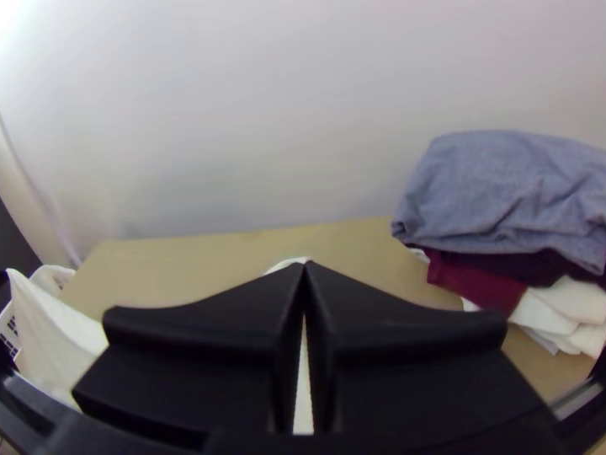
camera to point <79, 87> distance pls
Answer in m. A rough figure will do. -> Roughly 0.49 m.
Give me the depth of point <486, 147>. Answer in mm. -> Roughly 258 mm.
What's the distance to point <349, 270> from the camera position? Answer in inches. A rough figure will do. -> Roughly 17 in.
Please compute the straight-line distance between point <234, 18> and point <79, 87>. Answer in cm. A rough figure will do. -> Roughly 46 cm.
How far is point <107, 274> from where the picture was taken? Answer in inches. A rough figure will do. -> Roughly 24 in.
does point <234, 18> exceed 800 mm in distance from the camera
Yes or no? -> No.
